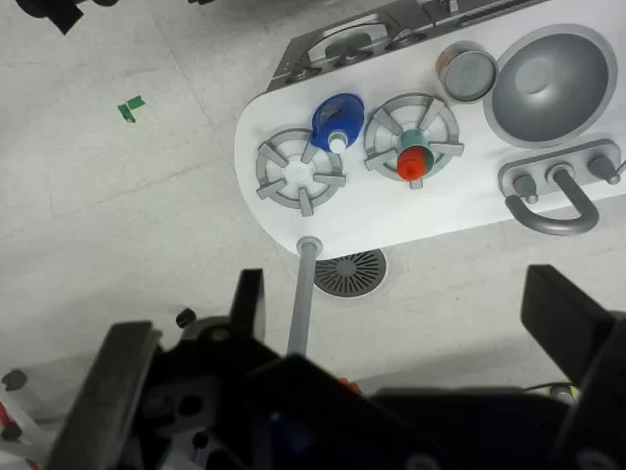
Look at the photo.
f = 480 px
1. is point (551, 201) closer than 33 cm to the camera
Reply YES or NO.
NO
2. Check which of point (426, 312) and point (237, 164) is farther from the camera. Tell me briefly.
Point (426, 312) is more distant.
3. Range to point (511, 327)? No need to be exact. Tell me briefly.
Somewhere near 151 cm.
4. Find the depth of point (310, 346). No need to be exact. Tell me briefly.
Estimated at 162 cm.
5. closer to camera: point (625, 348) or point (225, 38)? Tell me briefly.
The nearer one is point (625, 348).
